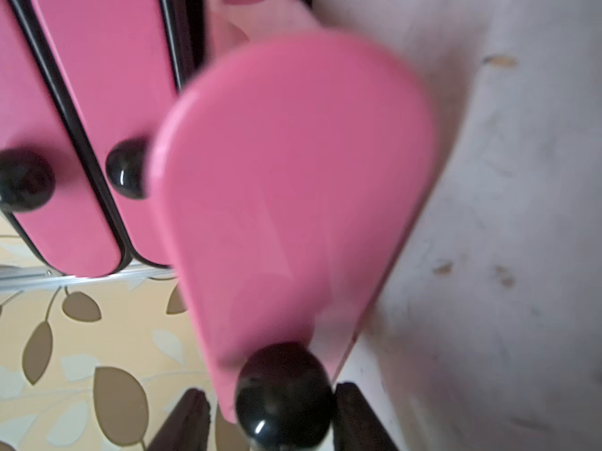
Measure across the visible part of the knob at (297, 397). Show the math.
True size ≈ 2.7 cm
Edges: (237, 419), (331, 385)
Size in pixels = √((331 - 237)² + (419 - 385)²) = 100 px
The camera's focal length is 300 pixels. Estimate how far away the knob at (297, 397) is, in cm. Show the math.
Depth = focal length × true size / size in pixels = 300 × 2.7 / 100 = 8.1 cm
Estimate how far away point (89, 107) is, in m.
0.13
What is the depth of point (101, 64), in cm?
12.3
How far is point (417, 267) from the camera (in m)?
0.08
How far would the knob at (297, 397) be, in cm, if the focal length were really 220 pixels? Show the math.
Depth = focal length × true size / size in pixels = 220 × 2.7 / 100 = 5.9 cm
